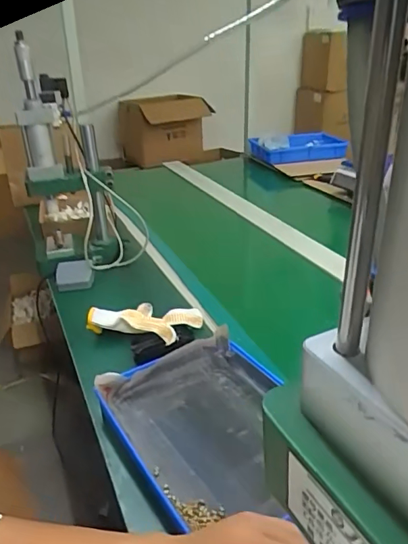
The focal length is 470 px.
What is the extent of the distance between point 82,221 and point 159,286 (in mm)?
320

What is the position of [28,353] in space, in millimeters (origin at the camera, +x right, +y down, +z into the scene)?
(-758, 353, 2033)

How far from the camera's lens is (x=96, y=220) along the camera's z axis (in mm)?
1159

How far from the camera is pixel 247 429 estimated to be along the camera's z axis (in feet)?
2.126

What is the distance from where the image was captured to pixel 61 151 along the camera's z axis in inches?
40.23

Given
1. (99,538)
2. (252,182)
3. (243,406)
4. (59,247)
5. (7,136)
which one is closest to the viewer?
(99,538)

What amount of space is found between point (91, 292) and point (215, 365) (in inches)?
15.69

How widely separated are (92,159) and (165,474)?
2.411ft

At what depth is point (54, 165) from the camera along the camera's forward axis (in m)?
1.014

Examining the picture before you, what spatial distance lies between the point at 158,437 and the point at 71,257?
56.3 cm

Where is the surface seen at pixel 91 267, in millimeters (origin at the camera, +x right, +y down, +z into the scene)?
(-253, -11, 1056)

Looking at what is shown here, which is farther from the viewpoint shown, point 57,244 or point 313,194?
point 313,194

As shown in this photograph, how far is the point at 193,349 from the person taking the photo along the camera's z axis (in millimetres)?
764

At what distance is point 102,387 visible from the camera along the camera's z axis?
674 mm

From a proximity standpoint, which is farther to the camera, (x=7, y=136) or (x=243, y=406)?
(x=7, y=136)

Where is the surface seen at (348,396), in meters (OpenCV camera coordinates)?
(0.051, 0.044, 0.164)

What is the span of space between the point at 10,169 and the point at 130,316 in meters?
0.883

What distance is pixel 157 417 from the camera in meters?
0.660

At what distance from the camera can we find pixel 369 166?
15.2cm

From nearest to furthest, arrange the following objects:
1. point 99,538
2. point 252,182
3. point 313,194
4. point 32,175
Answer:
point 99,538 → point 32,175 → point 313,194 → point 252,182

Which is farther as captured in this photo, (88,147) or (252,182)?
(252,182)

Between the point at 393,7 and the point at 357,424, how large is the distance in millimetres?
130

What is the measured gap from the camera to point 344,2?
0.533 feet
